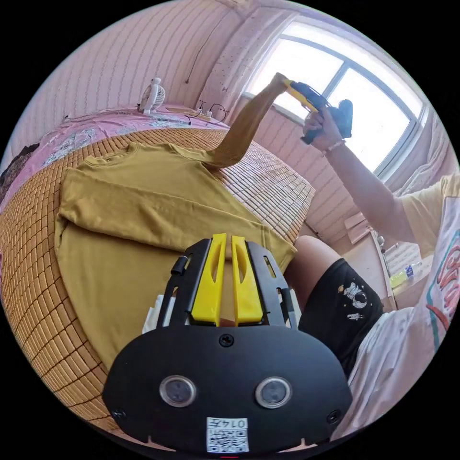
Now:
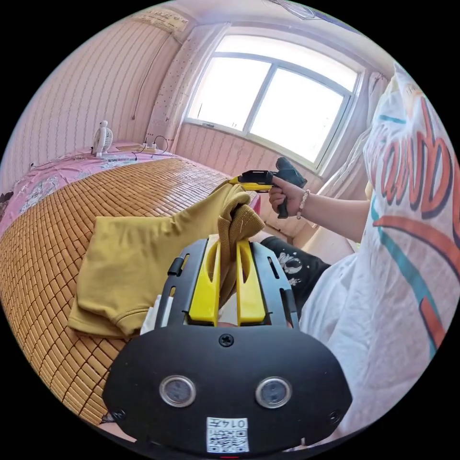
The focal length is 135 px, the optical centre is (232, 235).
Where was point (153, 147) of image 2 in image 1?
[208, 115]
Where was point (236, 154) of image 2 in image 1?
[294, 142]
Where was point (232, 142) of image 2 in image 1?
[292, 128]
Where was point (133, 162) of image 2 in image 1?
[187, 126]
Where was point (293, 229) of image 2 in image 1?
[330, 236]
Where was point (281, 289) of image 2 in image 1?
on the gripper
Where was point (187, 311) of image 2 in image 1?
on the gripper
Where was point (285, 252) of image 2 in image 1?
[355, 280]
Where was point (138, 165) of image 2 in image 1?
[193, 130]
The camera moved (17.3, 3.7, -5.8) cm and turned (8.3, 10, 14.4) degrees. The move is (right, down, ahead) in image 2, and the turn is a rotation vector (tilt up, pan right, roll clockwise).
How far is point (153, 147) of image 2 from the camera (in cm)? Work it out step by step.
In image 1: (208, 115)
Lens distortion: too large to triangulate
Depth by eye ≈ 114.2 cm
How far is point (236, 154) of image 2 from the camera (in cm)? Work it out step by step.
In image 1: (294, 142)
Lens distortion: too large to triangulate
Depth by eye ≈ 160.3 cm
